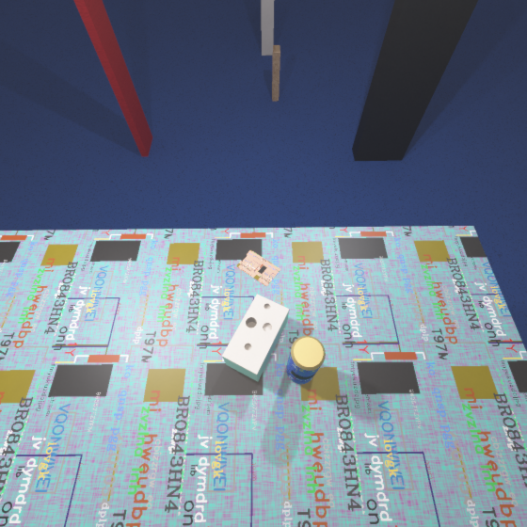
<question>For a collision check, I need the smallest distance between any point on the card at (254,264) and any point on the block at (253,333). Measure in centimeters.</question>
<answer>About 5.2 cm.</answer>
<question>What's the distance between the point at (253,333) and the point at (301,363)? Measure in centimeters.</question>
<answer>About 11.9 cm.</answer>
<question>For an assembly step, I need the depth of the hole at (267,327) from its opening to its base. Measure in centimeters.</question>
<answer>About 0.7 cm.</answer>
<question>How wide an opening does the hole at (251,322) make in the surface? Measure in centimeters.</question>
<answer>About 2.0 cm.</answer>
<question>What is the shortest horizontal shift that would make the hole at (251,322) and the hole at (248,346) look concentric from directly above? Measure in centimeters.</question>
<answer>About 4.4 cm.</answer>
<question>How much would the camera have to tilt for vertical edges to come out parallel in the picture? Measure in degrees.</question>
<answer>About 60°.</answer>
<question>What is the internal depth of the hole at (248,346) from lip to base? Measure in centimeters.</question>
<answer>About 1.0 cm.</answer>
